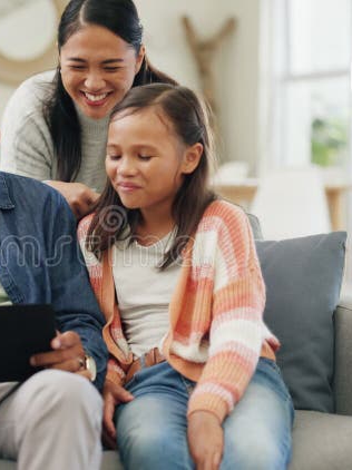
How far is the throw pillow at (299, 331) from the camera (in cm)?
206.4
